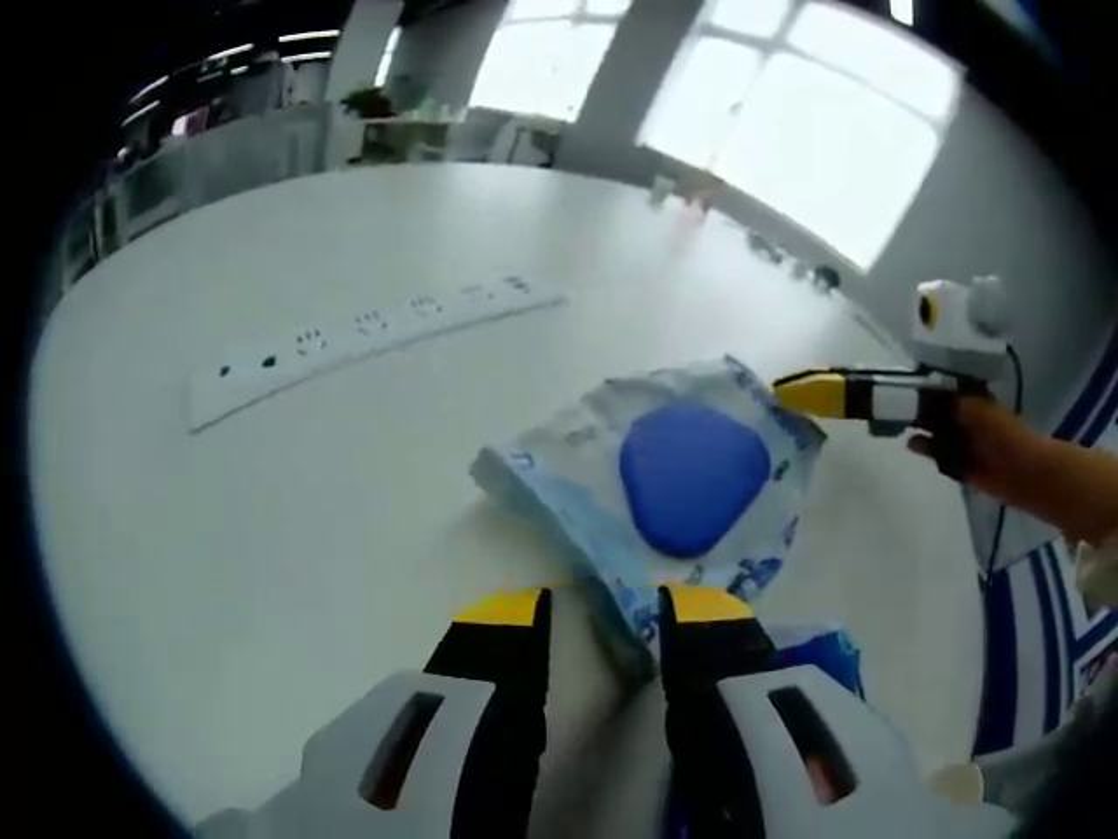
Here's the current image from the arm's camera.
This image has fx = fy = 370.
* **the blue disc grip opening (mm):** 72
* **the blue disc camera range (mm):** 188
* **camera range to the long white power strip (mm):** 161
